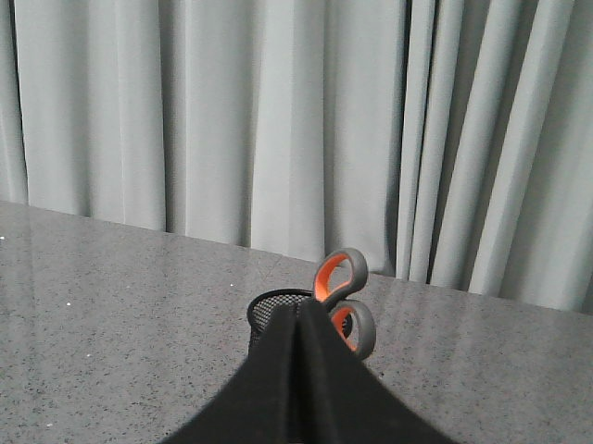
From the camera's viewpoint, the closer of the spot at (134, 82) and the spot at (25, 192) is the spot at (134, 82).
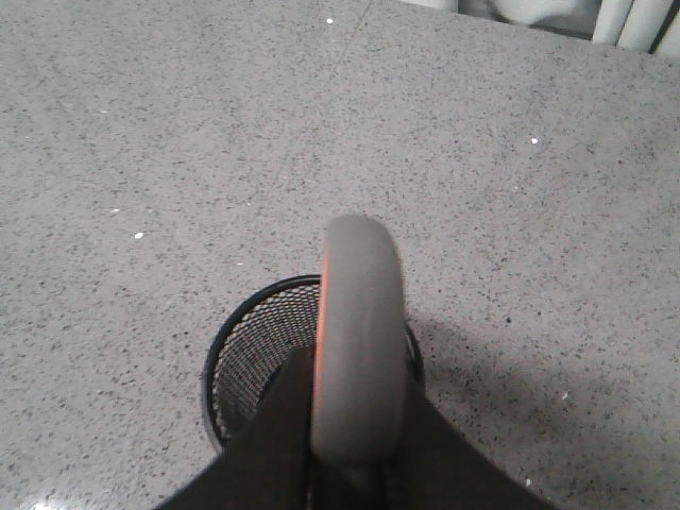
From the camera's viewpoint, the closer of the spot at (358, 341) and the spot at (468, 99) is the spot at (358, 341).
